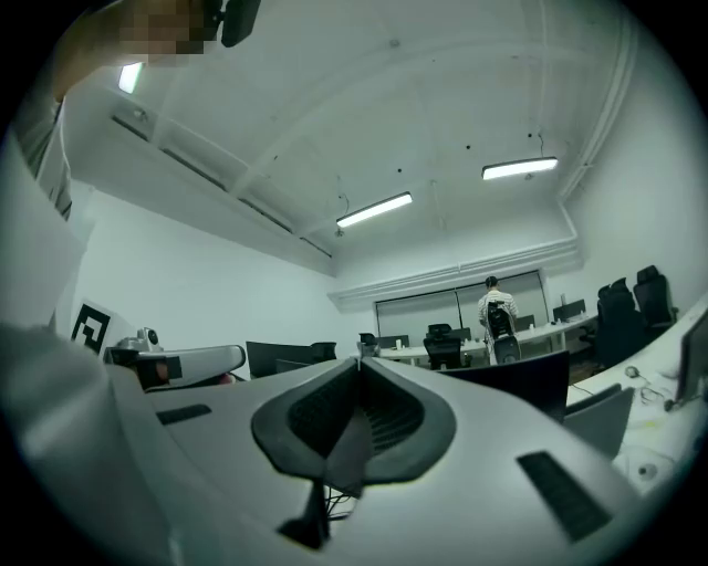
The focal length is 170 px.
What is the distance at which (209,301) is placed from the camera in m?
1.788

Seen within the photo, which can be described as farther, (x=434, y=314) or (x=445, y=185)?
(x=434, y=314)

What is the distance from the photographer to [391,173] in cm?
240.2

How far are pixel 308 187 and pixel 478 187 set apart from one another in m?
3.091

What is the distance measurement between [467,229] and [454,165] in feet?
4.385

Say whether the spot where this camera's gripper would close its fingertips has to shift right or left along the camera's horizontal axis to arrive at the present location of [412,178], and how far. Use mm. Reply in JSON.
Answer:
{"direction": "right", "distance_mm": 899}

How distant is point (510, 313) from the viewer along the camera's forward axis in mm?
1698

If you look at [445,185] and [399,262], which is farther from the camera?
[399,262]

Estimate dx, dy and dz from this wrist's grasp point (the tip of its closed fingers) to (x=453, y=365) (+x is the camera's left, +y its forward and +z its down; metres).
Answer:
(-1.273, 1.817, 1.097)

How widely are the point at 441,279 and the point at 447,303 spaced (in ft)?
2.171

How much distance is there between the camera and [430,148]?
6.397ft

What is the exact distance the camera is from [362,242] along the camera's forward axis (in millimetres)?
4221

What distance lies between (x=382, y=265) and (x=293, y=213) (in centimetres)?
225.9

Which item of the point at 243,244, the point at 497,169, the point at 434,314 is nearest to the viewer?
the point at 497,169

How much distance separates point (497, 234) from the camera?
104.13 inches

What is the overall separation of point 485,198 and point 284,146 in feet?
11.816

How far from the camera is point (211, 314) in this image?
5.797 ft

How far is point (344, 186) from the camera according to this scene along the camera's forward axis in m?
2.647

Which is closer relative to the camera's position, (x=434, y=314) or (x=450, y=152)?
(x=450, y=152)

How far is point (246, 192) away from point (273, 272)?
155.7 centimetres

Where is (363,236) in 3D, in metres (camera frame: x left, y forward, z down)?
(-0.120, 4.039, -1.086)

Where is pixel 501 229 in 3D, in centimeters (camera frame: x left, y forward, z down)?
(-279.9, 260.3, -99.0)

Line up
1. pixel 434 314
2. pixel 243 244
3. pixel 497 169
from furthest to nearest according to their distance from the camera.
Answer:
pixel 434 314 → pixel 243 244 → pixel 497 169

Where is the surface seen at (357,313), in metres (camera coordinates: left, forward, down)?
(0.017, 4.037, 0.824)

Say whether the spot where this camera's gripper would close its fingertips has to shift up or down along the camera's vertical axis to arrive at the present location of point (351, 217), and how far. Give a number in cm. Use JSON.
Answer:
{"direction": "up", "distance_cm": 103.7}

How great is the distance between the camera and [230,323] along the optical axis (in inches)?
77.39

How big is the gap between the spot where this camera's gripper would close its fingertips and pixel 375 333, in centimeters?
390.4
